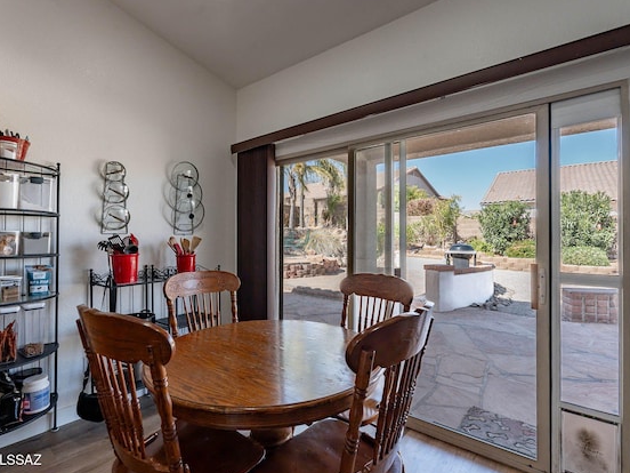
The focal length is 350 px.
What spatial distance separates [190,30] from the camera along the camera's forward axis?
9.26 feet

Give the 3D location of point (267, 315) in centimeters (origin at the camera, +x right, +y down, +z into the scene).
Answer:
(-44, 73, 320)

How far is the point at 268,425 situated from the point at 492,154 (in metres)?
1.95

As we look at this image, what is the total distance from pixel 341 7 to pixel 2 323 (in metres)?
3.01

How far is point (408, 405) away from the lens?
117 centimetres

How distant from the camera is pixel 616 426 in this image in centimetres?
170

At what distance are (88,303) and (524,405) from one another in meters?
3.00

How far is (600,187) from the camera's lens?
5.81ft

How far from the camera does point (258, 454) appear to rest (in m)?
1.27

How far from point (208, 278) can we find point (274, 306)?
1.15 metres

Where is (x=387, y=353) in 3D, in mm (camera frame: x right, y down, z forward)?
(197, 320, 961)

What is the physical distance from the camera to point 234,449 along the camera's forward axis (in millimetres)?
1286

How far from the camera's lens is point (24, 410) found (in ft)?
6.71

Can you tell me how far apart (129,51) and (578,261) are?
3399mm

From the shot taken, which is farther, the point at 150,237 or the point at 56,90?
the point at 150,237

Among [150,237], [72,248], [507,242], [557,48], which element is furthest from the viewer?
[150,237]

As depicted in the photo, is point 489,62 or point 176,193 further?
point 176,193

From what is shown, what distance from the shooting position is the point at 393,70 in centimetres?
242

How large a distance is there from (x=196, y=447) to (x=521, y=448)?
5.98 ft

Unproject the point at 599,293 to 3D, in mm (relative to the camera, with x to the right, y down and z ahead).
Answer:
(1404, 280, 1763)

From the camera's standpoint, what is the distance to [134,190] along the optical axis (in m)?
2.83

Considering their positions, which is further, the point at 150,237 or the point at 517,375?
the point at 150,237

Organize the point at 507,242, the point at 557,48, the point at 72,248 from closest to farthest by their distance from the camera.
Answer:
the point at 557,48
the point at 507,242
the point at 72,248
